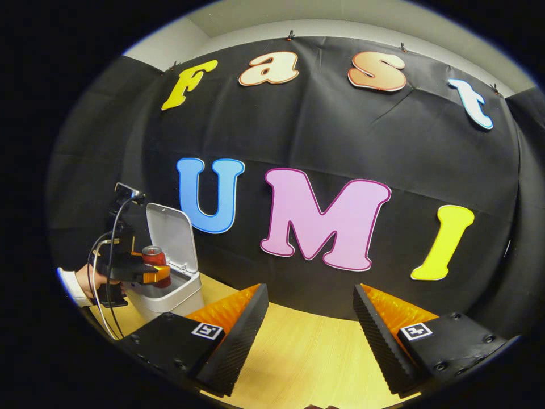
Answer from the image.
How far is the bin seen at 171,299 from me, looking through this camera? Roughly 327 mm.
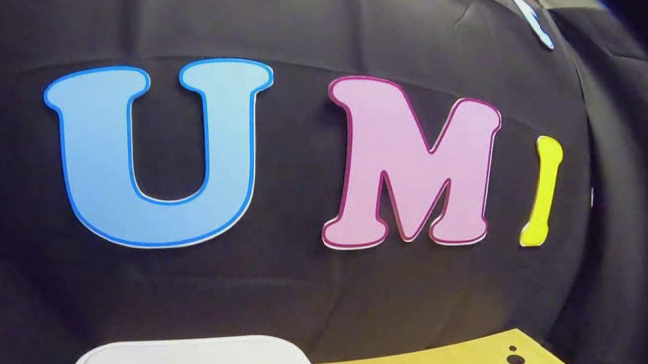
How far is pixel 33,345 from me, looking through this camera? Roughly 340 mm.
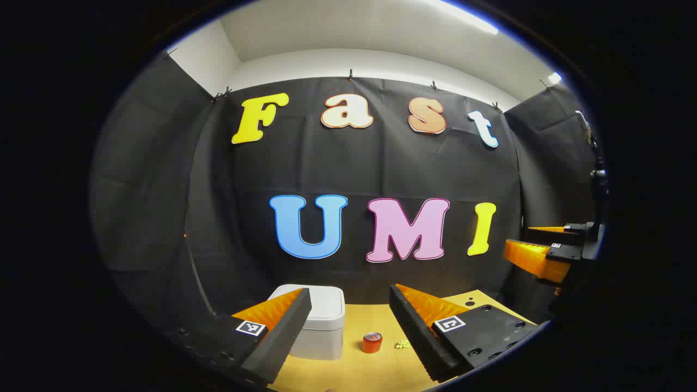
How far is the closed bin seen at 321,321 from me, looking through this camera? Roughly 300 mm.
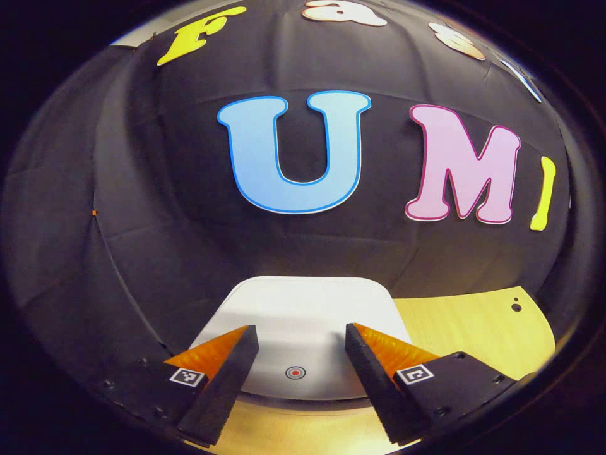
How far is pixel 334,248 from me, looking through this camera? Roughly 495 mm.
